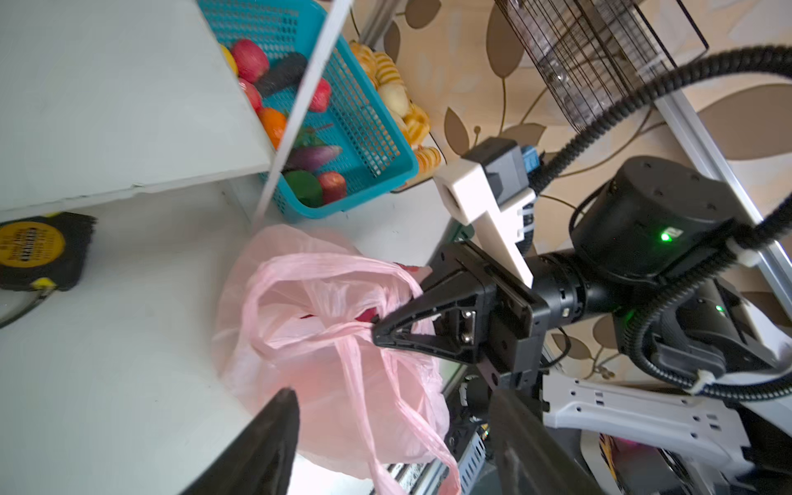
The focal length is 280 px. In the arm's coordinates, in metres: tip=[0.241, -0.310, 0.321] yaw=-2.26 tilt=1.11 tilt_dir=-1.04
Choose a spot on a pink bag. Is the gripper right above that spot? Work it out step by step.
Pink bag: at (290, 272)
Spot straight below the gripper: (237, 418)
Error right in the image ≈ -0.022 m, after correcting for the viewing angle (in raw pixels, the point is right of the landing spot)
Error up in the image ≈ 0.077 m
Image right, in the arm's axes = (cos(yaw), sin(yaw)) = (cos(-2.26), sin(-2.26)) = (-0.636, -0.772)
Image up, in the arm's axes = (-sin(yaw), cos(yaw)) = (0.772, -0.636)
Move = error right × image right + error up × image up = -0.022 × (-0.636, -0.772) + 0.077 × (0.772, -0.636) = (0.073, -0.032) m
New position = tip + move = (0.241, -0.310) + (0.073, -0.032) = (0.314, -0.342) m
Length of the move = √(0.073² + (-0.032)²) = 0.080 m
Lined up (within 0.02 m)? 0.080 ≥ 0.02, so no
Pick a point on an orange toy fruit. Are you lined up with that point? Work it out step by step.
Orange toy fruit: at (273, 119)
Spot straight below the gripper: (237, 418)
Error right in the image ≈ -0.054 m, after correcting for the viewing angle (in raw pixels, the point is right of the landing spot)
Error up in the image ≈ 0.357 m
Image right, in the arm's axes = (cos(yaw), sin(yaw)) = (cos(-2.26), sin(-2.26)) = (-0.636, -0.772)
Image up, in the arm's axes = (-sin(yaw), cos(yaw)) = (0.772, -0.636)
Move = error right × image right + error up × image up = -0.054 × (-0.636, -0.772) + 0.357 × (0.772, -0.636) = (0.310, -0.185) m
New position = tip + move = (0.241, -0.310) + (0.310, -0.185) = (0.551, -0.495) m
Length of the move = √(0.310² + (-0.185)²) = 0.361 m
Lined up (within 0.02 m)? 0.361 ≥ 0.02, so no
